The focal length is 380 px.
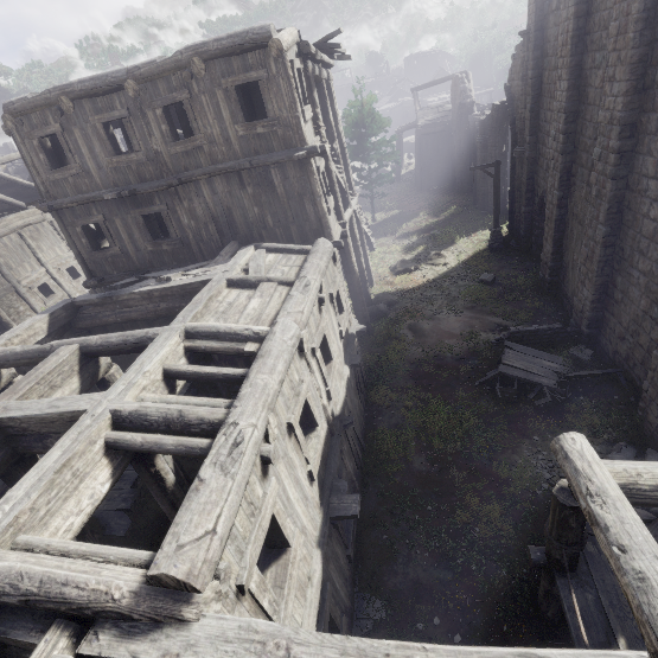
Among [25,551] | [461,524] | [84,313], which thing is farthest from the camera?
[84,313]

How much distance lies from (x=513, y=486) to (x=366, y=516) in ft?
12.3

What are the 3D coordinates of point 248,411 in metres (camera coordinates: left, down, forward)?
(1.02, 1.07, 4.89)

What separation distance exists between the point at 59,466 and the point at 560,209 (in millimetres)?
17415

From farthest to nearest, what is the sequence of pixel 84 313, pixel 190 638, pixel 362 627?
pixel 84 313, pixel 362 627, pixel 190 638

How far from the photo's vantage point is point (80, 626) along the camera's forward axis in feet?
11.3

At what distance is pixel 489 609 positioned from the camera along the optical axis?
715 centimetres

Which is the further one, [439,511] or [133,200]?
[133,200]

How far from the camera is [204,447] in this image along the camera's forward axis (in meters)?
5.03

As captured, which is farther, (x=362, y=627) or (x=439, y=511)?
(x=439, y=511)

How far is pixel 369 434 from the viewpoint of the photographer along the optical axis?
11.3 metres

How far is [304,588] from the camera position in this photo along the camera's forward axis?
551cm

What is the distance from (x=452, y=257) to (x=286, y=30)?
14.6 meters

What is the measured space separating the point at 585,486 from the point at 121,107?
1440cm

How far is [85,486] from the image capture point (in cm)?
484

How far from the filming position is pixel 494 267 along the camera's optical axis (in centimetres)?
2018

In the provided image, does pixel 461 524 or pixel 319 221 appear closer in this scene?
pixel 461 524

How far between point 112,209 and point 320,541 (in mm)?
12605

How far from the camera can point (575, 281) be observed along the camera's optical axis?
47.6 ft

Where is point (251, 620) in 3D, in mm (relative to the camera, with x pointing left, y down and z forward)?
(640, 2454, 3148)

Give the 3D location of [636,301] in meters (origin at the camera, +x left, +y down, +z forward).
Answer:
(-8.68, -0.76, 10.35)

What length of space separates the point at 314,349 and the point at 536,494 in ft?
21.6

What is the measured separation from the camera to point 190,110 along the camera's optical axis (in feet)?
37.3
